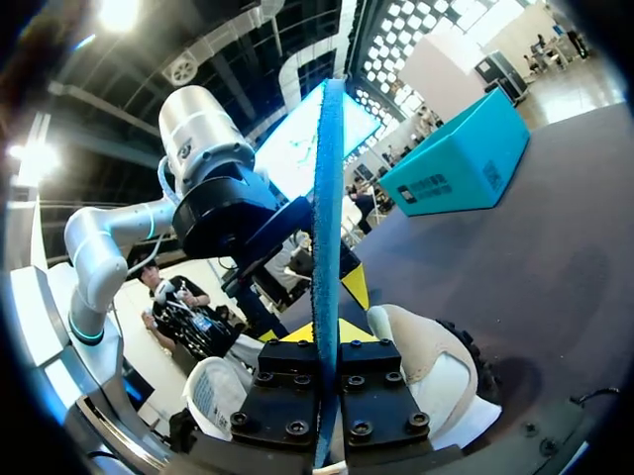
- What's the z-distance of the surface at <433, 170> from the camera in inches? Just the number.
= 14
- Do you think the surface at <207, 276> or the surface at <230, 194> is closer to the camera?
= surface at <230, 194>
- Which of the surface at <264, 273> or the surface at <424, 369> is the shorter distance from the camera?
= surface at <424, 369>
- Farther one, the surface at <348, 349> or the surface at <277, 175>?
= surface at <277, 175>
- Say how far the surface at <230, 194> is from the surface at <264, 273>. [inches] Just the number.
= 127
